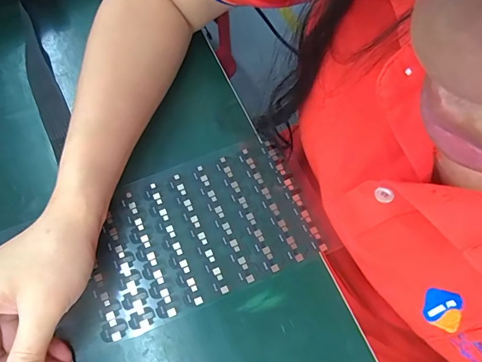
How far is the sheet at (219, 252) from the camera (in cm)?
30.5
